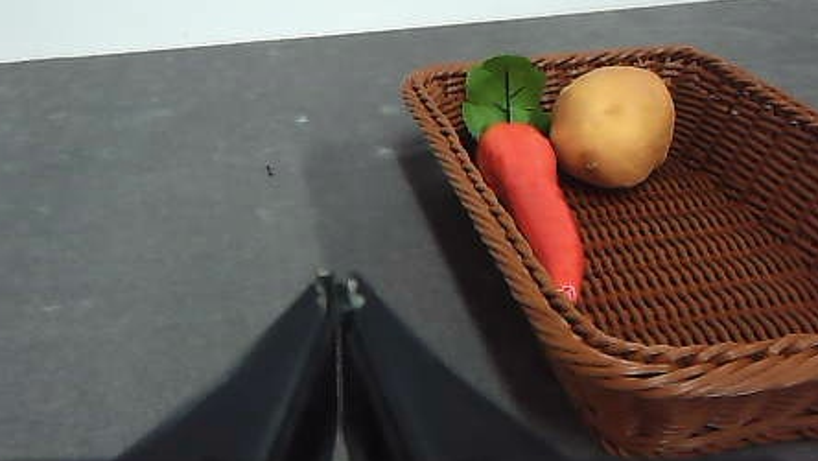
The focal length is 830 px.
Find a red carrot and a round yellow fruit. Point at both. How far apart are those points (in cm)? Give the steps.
Red carrot: at (514, 157), depth ≈ 43.2 cm
Round yellow fruit: at (612, 113), depth ≈ 44.0 cm
Gap in the image plane ≈ 5.8 cm
Depth gap = 44.0 - 43.2 = 0.8 cm
Straight-line distance = √(gap in the image plane² + depth gap²) = √(5.8² + 0.8²) = 5.9 cm
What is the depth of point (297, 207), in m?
0.488
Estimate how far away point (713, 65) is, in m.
0.494
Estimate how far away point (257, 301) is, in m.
0.403
